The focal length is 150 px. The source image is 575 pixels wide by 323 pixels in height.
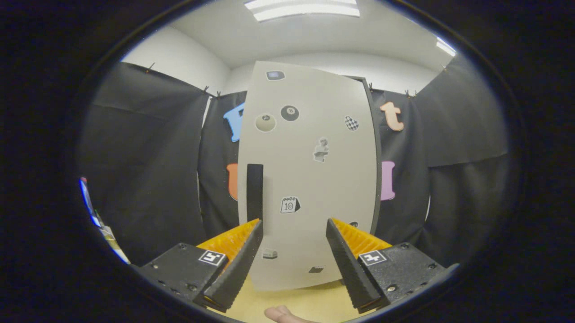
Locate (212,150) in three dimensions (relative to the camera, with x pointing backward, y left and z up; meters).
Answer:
(-0.950, 0.582, 0.113)

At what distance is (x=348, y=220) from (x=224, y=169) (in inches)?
33.92

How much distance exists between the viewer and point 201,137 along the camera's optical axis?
967mm

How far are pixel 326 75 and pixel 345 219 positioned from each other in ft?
1.53

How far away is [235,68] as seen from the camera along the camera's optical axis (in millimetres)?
1387

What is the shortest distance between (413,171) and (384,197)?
321mm

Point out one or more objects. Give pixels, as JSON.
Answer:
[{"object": "black vertical handle", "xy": [254, 190]}]

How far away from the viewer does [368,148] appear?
36.0cm

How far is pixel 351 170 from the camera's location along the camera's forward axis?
337mm

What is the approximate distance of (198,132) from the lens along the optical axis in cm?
93.4

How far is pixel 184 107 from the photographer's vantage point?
77.8cm

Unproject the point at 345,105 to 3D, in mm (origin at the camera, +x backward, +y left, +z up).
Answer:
(-351, -150, 186)

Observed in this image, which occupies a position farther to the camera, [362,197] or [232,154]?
[232,154]

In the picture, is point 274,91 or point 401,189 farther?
point 401,189

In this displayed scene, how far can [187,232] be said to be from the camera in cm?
72.7

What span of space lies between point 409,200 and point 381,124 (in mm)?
688

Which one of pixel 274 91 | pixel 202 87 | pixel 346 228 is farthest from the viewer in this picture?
pixel 202 87

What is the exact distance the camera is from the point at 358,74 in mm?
1005
